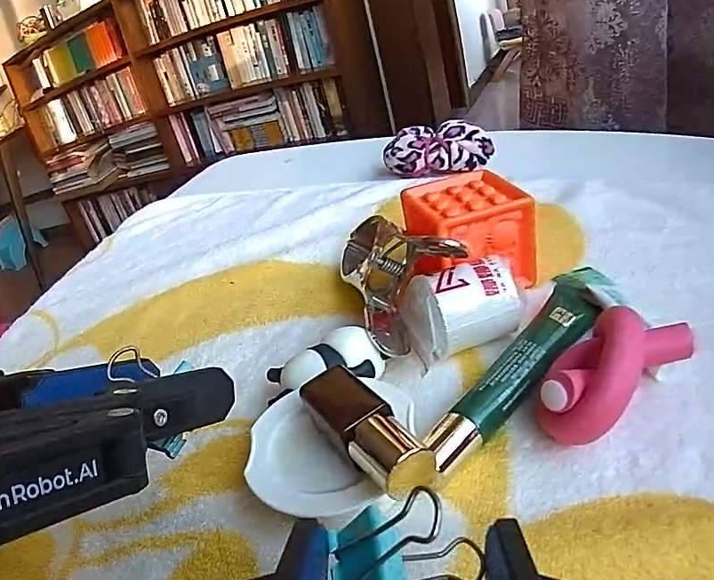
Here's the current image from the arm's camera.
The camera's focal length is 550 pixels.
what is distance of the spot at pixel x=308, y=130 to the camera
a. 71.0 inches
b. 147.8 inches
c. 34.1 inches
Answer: a
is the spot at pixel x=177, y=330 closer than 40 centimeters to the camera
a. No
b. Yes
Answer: b
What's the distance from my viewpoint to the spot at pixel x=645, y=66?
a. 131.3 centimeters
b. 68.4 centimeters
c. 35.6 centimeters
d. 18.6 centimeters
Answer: b
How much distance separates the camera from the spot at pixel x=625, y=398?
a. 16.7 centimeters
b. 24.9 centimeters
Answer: a
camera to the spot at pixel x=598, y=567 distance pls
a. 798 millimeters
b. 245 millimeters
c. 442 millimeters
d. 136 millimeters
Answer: d
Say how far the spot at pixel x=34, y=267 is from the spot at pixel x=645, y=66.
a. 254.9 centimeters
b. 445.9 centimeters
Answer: a
